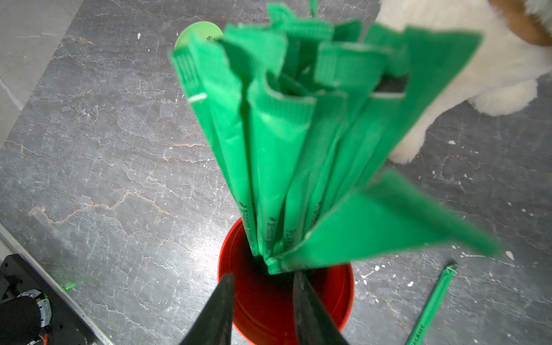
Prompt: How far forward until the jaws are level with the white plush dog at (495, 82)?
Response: Roughly 9.2 centimeters

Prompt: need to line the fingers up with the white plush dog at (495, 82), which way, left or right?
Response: Right

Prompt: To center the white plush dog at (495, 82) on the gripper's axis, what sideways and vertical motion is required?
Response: Right: 16.6 centimeters and up: 8.0 centimeters

